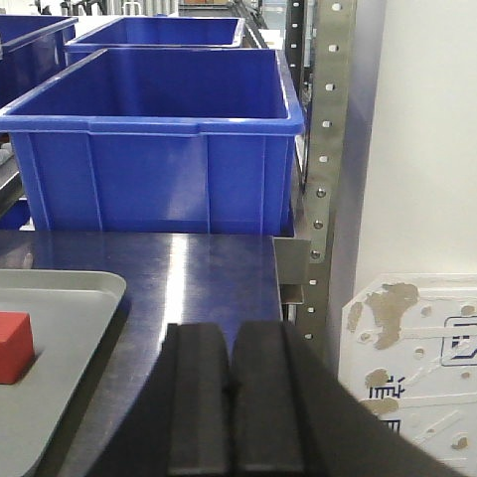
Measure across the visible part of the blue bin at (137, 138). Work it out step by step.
Real size: about 31.8 cm
Opposite edges: (11, 136), (293, 142)
Size in the image = sqrt((293 - 11)^2 + (142 - 136)^2) = 282 px
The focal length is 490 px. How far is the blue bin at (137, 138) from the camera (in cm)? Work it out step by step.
Distance = focal length * real size / size in the image = 490 * 31.8 / 282 = 55.3 cm
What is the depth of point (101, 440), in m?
0.296
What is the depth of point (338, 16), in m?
0.637
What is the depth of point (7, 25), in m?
1.358
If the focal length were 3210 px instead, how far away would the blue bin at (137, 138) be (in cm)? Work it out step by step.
Distance = focal length * real size / size in the image = 3210 * 31.8 / 282 = 362.0 cm
